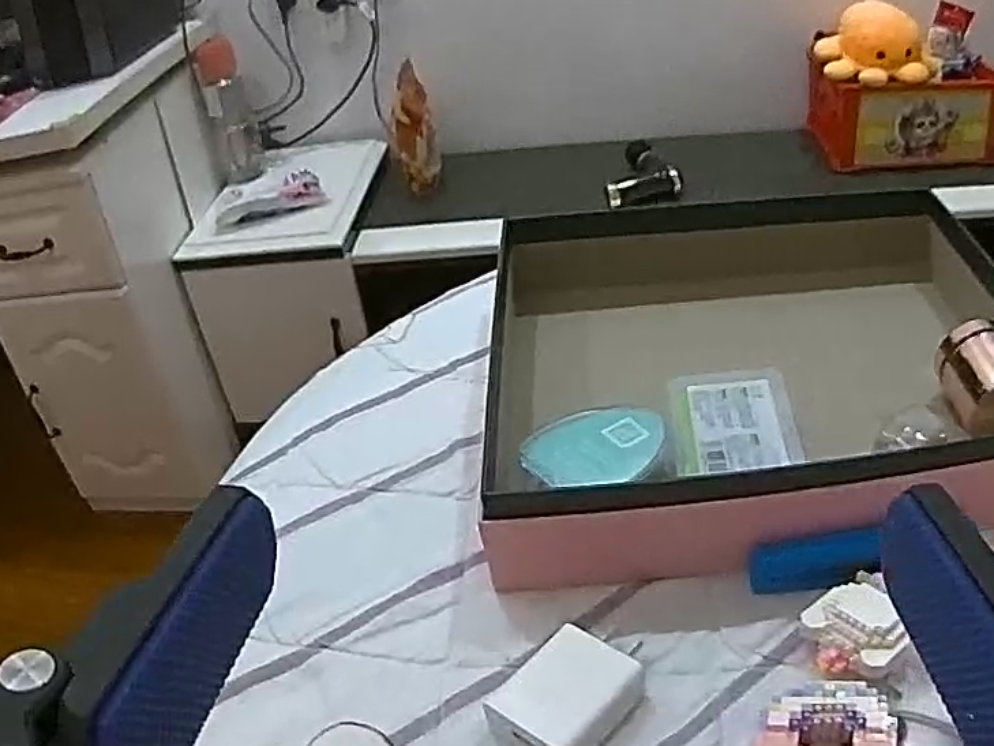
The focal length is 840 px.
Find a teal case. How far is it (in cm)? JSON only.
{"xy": [599, 441], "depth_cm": 37.3}
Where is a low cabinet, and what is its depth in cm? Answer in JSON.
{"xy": [727, 168], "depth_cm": 141.3}
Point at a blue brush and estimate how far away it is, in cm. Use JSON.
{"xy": [816, 558], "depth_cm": 32.4}
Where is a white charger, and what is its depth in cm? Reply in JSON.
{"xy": [565, 693], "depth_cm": 27.6}
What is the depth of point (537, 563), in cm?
33.5
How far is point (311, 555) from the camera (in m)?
0.36
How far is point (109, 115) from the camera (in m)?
1.08
